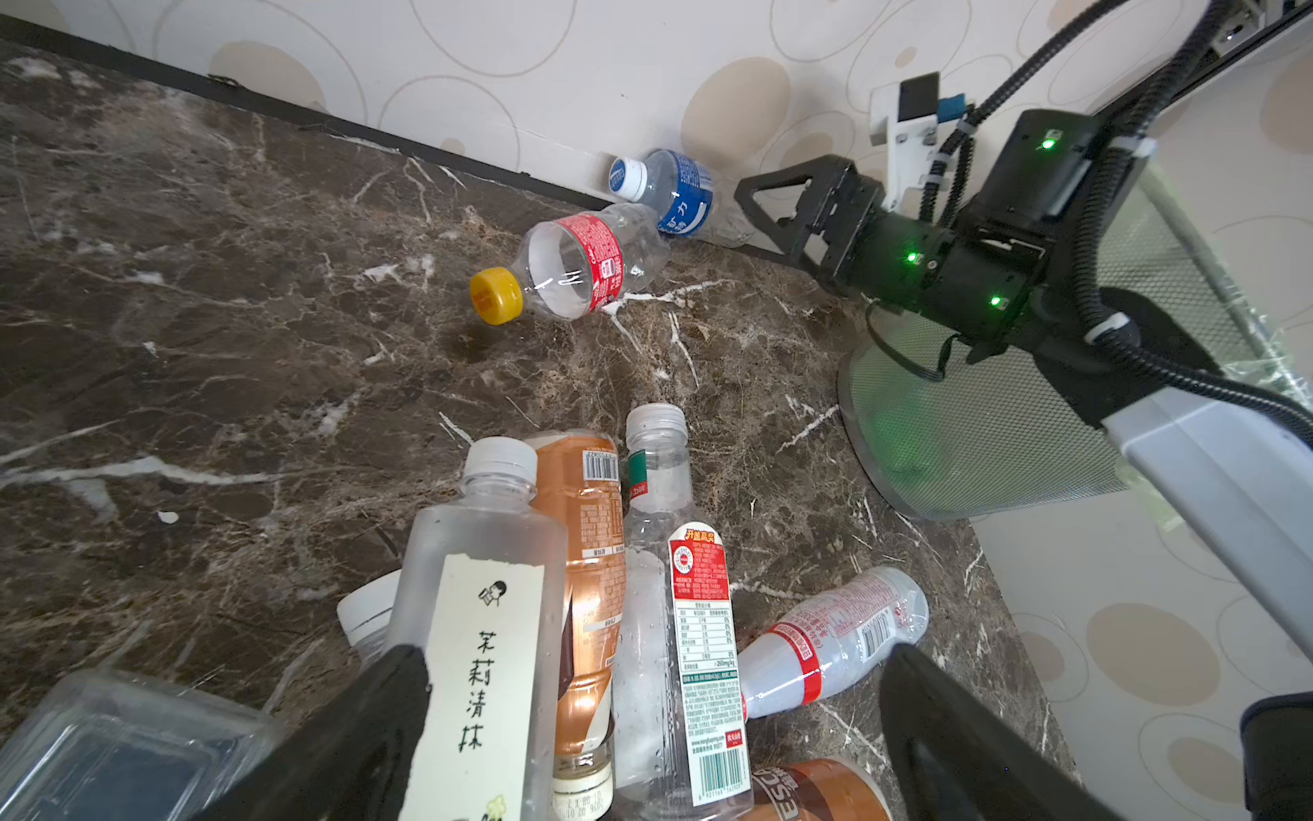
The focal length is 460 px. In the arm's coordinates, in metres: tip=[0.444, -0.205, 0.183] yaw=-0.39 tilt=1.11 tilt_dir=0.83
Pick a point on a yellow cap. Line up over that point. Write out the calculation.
Yellow cap: pixel (494, 286)
Spot straight below the gripper: (521, 685)
Offset right in the image ≈ -0.022 m
Offset up in the image ≈ 0.189 m
Image right, in the arm's axes = (cos(yaw), sin(yaw)) = (cos(-0.39), sin(-0.39)) = (0.925, -0.380)
Image up, in the arm's axes = (-sin(yaw), cos(yaw)) = (0.380, 0.925)
Move = offset right * image right + offset up * image up = -0.022 * (0.925, -0.380) + 0.189 * (0.380, 0.925) = (0.051, 0.183) m
Target = tip + move = (0.444, -0.205) + (0.051, 0.183) = (0.495, -0.022) m
Distance to move = sqrt(0.051^2 + 0.183^2) = 0.190 m
Lined up before the move (within 0.02 m)? 0.190 >= 0.02, so no
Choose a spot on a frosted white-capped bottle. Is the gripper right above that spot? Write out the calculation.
Frosted white-capped bottle: pixel (841, 631)
Spot straight below the gripper: (521, 685)
Offset right in the image ≈ 0.237 m
Offset up in the image ≈ 0.033 m
Image right, in the arm's axes = (cos(yaw), sin(yaw)) = (cos(-0.39), sin(-0.39)) = (0.925, -0.380)
Image up, in the arm's axes = (-sin(yaw), cos(yaw)) = (0.380, 0.925)
Move = offset right * image right + offset up * image up = 0.237 * (0.925, -0.380) + 0.033 * (0.380, 0.925) = (0.232, -0.060) m
Target = tip + move = (0.444, -0.205) + (0.232, -0.060) = (0.676, -0.265) m
Distance to move = sqrt(0.232^2 + (-0.060)^2) = 0.240 m
Lined up (within 0.02 m)? 0.240 >= 0.02, so no
